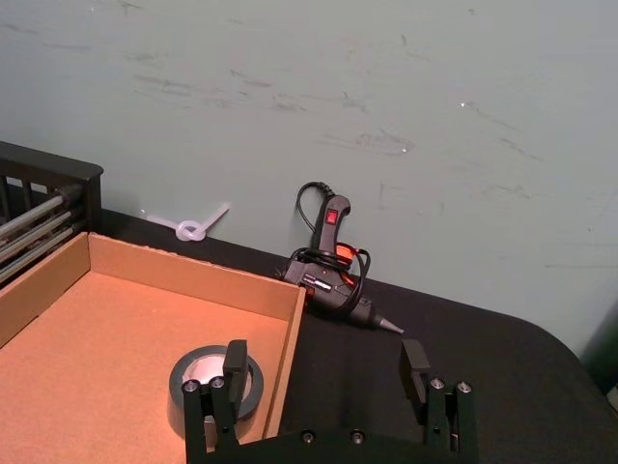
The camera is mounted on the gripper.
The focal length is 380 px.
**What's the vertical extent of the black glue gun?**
90 millimeters.

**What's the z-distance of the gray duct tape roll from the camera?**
252 millimeters.

